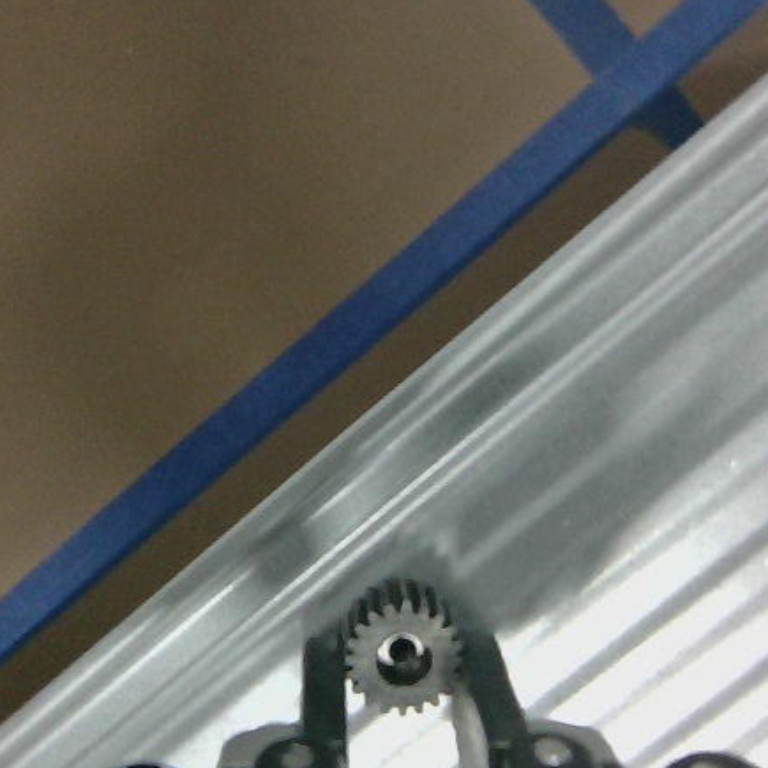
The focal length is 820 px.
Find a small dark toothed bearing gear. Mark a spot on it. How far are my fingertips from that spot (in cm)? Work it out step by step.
Where the fingertips would meet: pixel (399, 689), depth ~ 16.0 cm
Small dark toothed bearing gear: pixel (399, 640), depth ~ 15.4 cm
Ahead = object depth - fingertip depth = 15.4 - 16.0 = -0.6 cm
Right of the fingertips ~ 0.0 cm
Down from the fingertips ~ -1.2 cm
Straight-line distance = sqrt(ahead**2 + right**2 + down**2) = sqrt((-0.6)**2 + 0.0**2 + (-1.2)**2) = 1.3 cm
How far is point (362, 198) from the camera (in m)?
0.152
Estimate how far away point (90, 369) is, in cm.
15.8
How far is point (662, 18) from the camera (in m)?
0.146
